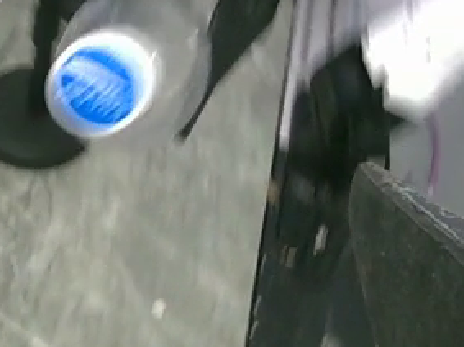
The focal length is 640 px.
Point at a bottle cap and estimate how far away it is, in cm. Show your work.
Position in the image: (102, 77)
Edge pixels: (60, 124), (141, 43)
Size in the image = sqrt((141 - 60)^2 + (124 - 43)^2) = 115 px
True size ≈ 3.6 cm
Distance = focal length * true size / size in the image = 640 * 3.6 / 115 = 20.0 cm
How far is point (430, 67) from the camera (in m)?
0.479
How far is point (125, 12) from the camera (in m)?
0.232
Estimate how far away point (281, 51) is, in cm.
72.1
